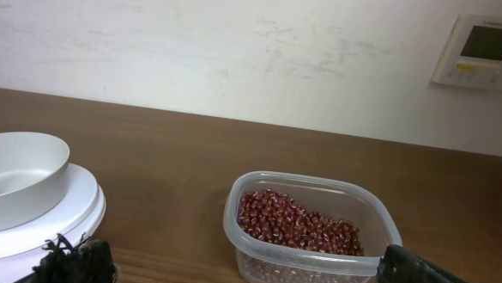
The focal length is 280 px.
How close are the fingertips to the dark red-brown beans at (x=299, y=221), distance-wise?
Roughly 19.1 cm.

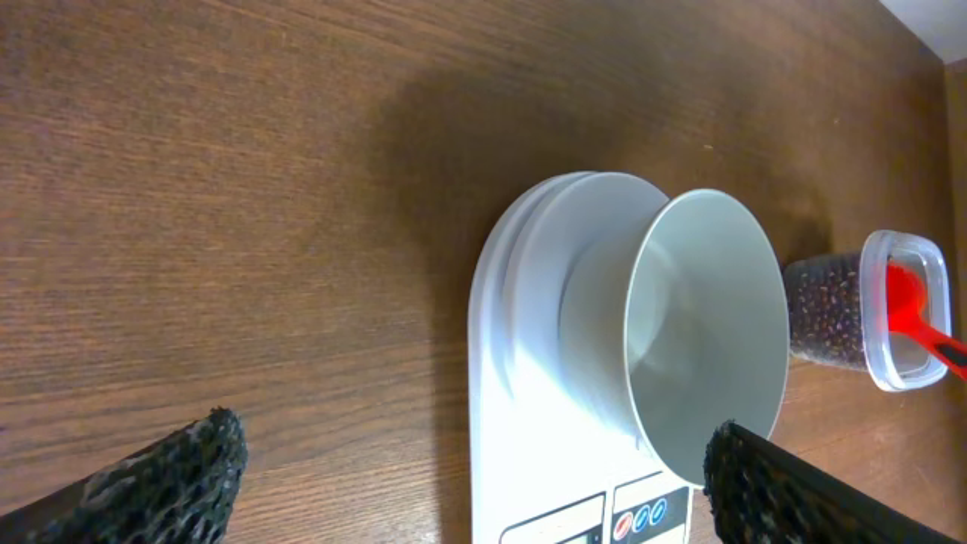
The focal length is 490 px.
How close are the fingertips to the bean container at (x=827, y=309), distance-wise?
Roughly 37.2 cm.

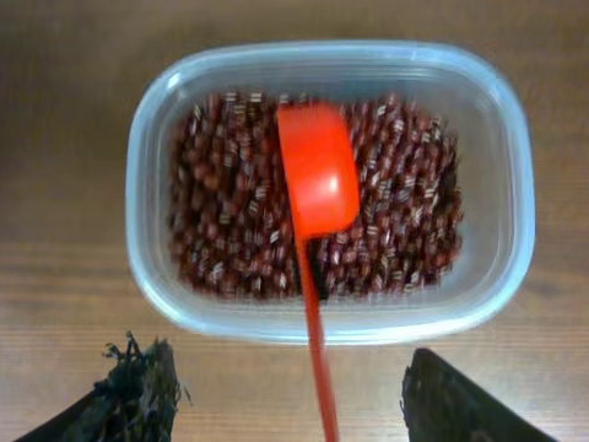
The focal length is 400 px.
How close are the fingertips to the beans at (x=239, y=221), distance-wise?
Roughly 8.9 cm.

